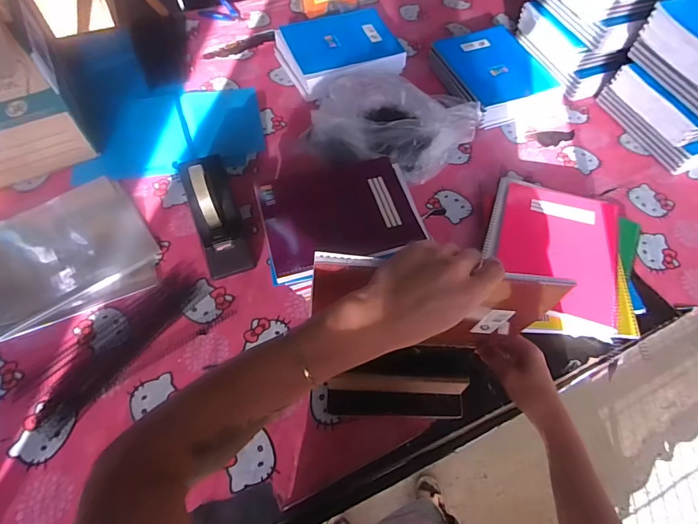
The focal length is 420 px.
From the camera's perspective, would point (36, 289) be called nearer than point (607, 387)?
Yes

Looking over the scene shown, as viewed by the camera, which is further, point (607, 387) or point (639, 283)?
point (607, 387)

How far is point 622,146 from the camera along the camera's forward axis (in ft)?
3.116

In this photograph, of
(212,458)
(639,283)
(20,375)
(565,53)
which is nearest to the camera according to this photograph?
(212,458)

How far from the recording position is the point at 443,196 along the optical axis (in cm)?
84.4

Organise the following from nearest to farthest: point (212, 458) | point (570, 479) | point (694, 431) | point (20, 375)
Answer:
point (212, 458) → point (570, 479) → point (20, 375) → point (694, 431)

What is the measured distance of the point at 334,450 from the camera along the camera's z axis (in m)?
0.601

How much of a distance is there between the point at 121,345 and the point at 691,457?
191.7 cm

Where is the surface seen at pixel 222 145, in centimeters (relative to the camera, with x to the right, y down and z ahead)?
(-27.0, -25.0, 91.6)

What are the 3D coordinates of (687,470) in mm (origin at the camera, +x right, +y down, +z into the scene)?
(1233, 760, 1479)

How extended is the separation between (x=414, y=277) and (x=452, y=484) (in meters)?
1.322

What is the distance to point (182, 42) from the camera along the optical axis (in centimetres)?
111.3

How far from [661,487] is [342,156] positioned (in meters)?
1.617

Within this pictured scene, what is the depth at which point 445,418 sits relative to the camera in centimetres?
61.6

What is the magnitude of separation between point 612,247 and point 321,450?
0.604m

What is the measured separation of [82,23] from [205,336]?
2.168 m

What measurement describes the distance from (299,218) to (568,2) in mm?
779

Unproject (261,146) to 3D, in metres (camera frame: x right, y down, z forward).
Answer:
(-0.188, -0.248, 0.916)

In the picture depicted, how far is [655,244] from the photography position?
0.791 metres

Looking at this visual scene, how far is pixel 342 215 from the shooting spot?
722 millimetres

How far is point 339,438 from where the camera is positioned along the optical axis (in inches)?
23.87

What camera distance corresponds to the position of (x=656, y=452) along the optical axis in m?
1.494
